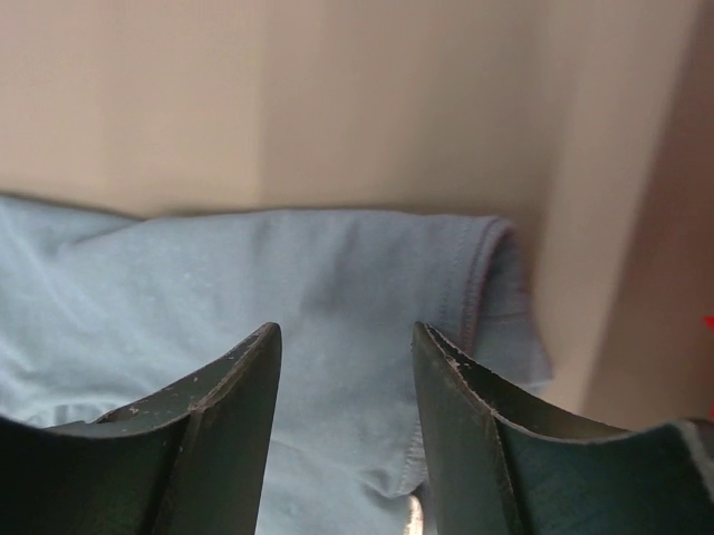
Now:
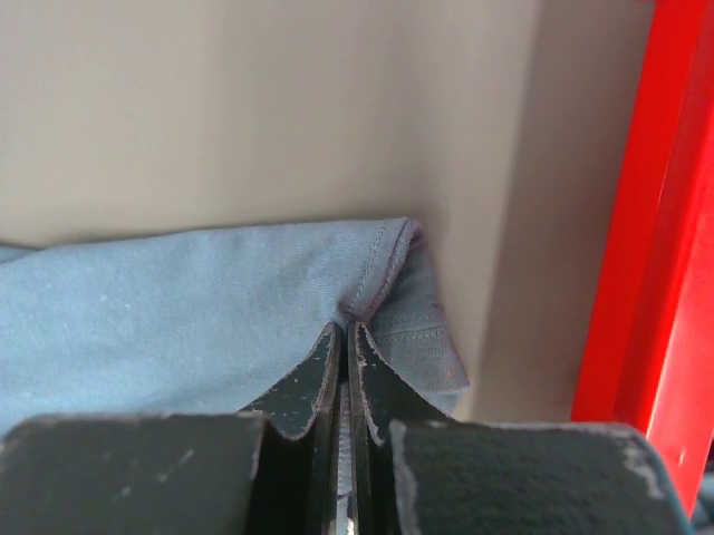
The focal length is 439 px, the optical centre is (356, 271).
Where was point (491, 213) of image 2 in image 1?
[666, 35]
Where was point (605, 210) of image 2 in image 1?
out of view
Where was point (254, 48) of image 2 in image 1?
out of view
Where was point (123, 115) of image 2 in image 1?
out of view
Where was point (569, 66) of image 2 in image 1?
out of view
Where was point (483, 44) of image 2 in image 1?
out of view
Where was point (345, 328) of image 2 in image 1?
on the gripper
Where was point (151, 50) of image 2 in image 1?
out of view
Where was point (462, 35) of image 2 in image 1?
out of view
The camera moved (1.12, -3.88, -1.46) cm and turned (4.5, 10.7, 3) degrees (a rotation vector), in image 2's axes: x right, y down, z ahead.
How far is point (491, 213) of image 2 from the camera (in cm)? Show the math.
Same point in image 1: (666, 35)
Lens distortion: small
With the camera's turn undone = (666, 35) rotated by (-4.5, -10.7, -3) degrees = (538, 86)
Shift in y = 86 - 213 = -127 px
Pixels from centre = 86 - 271 = -185 px
Depth = (focal length · move down - pixels from centre · move ahead) / shift = (439 · (-3.88) - (-185) · (-1.46)) / (-127) = (-1703.32 - 270.1) / (-127) = -1973.42 / (-127) = 15.5 cm
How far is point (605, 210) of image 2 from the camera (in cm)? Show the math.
Same point in image 1: out of view, so can't triangulate
Estimated depth ≈ 14.8 cm
